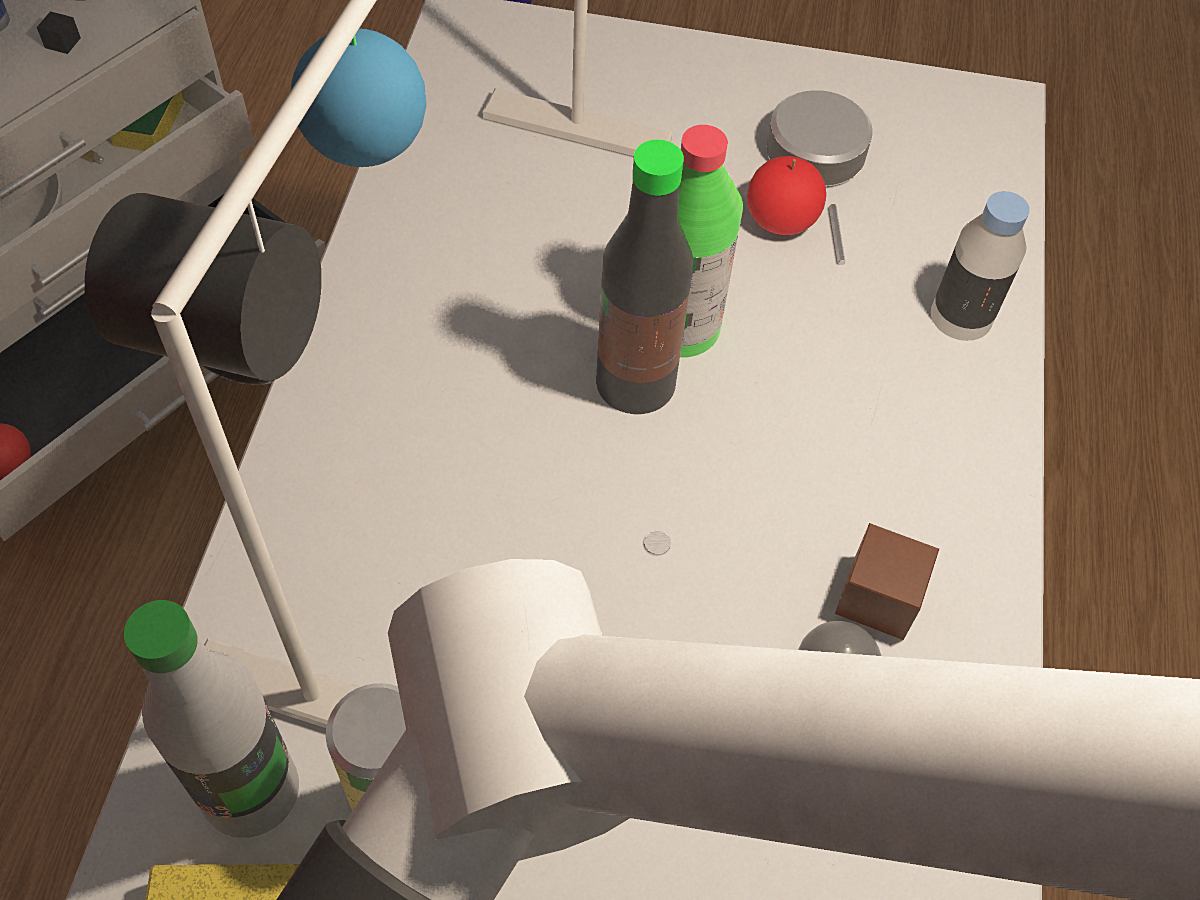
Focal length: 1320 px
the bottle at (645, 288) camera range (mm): 851
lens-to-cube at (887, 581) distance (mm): 848
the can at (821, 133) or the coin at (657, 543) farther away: can
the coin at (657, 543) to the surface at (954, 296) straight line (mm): 299
